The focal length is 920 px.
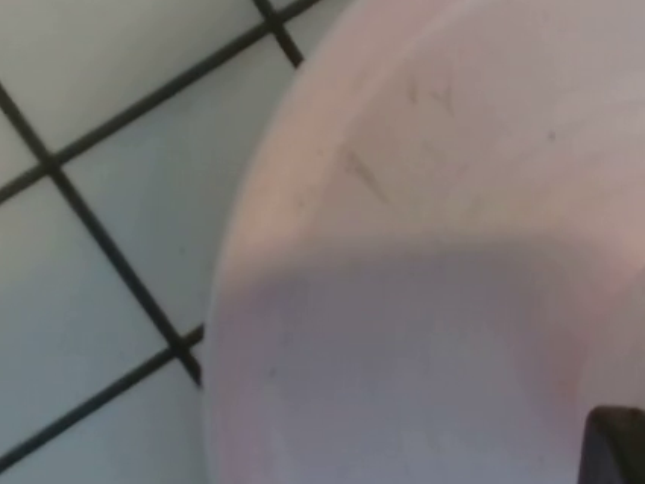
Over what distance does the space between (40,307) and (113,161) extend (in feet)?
0.11

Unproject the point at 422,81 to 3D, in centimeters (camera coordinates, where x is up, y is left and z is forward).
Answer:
(3.5, -2.2, 20.1)

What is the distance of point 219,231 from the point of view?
0.660 ft

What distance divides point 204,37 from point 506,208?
0.07 metres

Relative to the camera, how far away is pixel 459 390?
203 mm

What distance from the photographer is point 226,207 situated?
19.5 centimetres

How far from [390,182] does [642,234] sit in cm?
5.8

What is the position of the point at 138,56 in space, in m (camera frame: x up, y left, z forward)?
(0.038, 0.037, 0.189)

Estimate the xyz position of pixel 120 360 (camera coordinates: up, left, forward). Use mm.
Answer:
(-24, 42, 190)

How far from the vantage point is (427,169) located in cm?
20.2

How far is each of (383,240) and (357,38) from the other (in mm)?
43

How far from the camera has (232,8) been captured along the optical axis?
0.19 metres

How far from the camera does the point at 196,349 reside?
0.19 meters

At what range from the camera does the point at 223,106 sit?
0.19 meters

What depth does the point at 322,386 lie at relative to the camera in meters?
0.20

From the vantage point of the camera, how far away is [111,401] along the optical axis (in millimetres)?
190

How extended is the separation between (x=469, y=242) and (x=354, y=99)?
4.0 centimetres

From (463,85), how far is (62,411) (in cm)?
10.9
